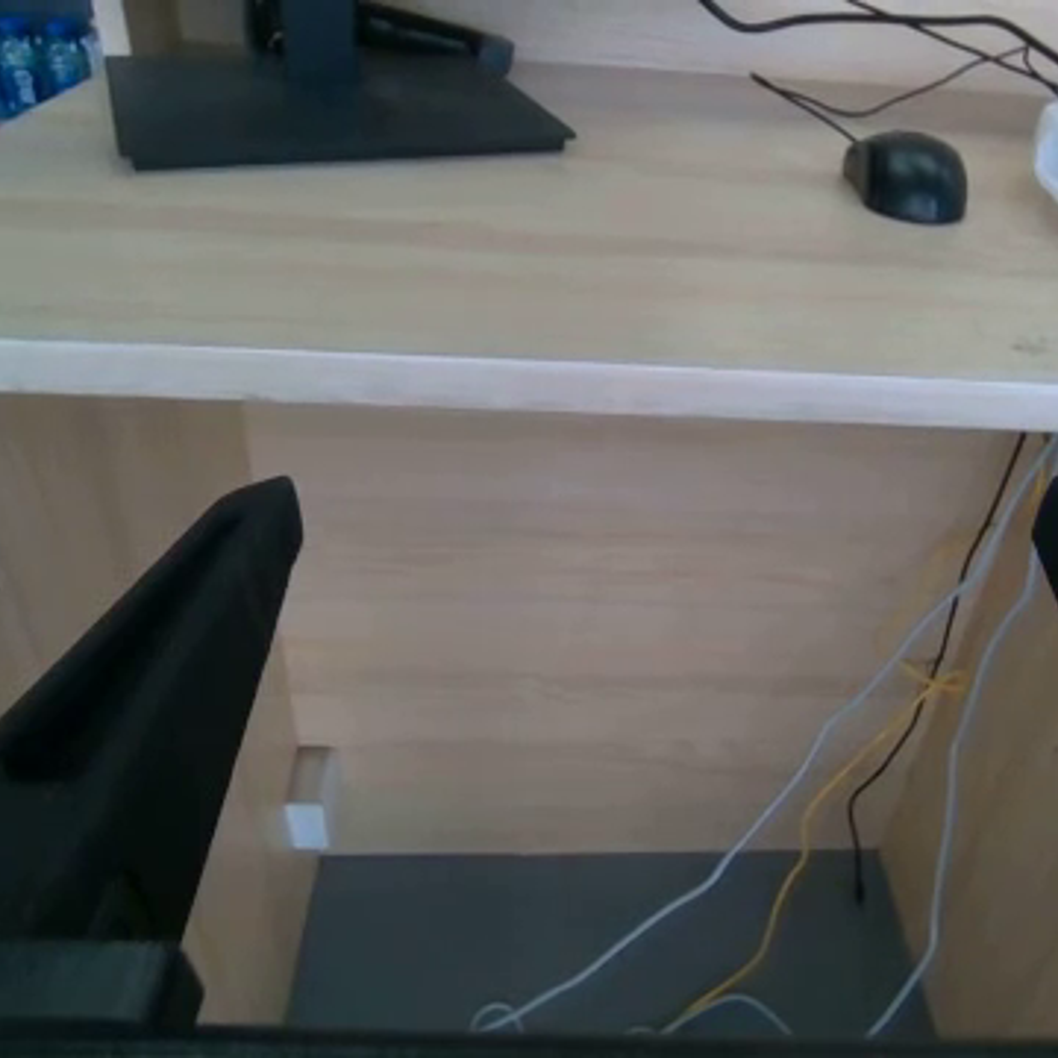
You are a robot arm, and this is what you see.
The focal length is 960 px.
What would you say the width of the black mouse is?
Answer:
It measures about 60 mm.
